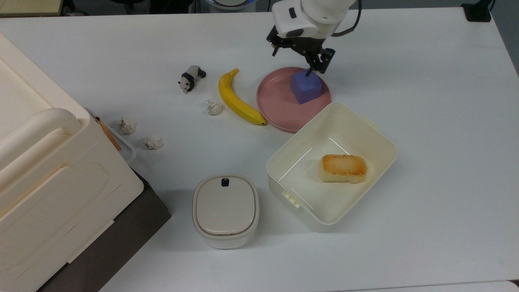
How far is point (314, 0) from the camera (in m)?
0.608
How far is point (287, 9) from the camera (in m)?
0.653
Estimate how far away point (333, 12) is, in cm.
61.7
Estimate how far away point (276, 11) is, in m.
0.655
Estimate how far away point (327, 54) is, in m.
0.761
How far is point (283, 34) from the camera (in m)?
0.658
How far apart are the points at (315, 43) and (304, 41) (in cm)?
2.2
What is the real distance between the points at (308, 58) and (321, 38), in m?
0.086
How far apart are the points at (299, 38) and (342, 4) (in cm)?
13.6
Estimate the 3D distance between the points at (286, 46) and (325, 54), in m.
0.087
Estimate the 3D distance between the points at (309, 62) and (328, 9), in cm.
19.0
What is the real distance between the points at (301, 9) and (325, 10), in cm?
5.5
